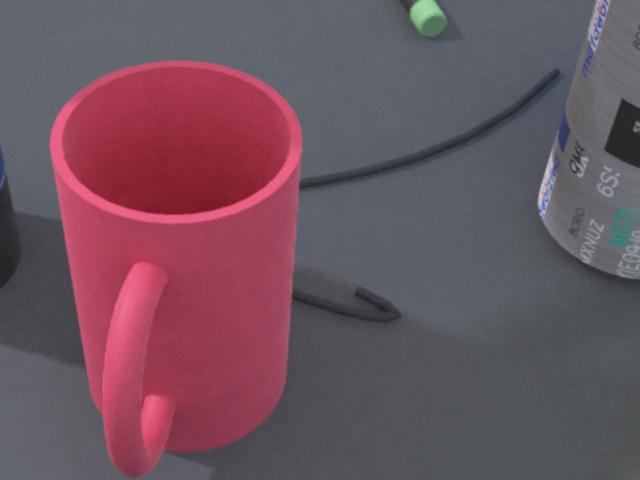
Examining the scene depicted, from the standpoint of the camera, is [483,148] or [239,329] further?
[483,148]

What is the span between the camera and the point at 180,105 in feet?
1.036

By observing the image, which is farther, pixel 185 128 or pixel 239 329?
pixel 185 128

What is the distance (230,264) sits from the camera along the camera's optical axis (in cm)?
27.7

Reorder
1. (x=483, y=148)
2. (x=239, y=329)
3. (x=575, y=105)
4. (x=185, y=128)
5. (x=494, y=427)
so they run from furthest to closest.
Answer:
(x=483, y=148), (x=575, y=105), (x=494, y=427), (x=185, y=128), (x=239, y=329)

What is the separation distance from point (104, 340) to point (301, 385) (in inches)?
3.17

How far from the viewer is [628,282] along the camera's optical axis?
402mm

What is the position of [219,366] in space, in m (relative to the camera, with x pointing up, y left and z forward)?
(-0.038, 0.030, 0.307)

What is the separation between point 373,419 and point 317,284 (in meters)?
0.063

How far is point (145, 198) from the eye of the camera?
0.339m

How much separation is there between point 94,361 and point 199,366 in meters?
0.039

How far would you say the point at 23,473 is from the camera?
1.072 ft

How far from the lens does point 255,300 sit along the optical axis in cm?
29.5

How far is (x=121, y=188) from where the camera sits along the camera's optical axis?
0.329 m

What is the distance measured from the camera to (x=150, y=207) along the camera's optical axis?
34.3 cm

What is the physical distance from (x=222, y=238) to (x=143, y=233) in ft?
0.067

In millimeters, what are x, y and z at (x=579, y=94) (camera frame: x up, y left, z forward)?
(53, -94, 371)

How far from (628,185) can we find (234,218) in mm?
167

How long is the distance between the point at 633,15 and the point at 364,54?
0.605 ft

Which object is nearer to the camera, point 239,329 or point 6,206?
point 239,329

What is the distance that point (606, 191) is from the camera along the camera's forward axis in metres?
0.374

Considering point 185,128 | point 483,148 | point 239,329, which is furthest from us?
point 483,148

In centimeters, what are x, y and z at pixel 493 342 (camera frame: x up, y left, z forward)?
(-3.8, -6.4, 37.7)
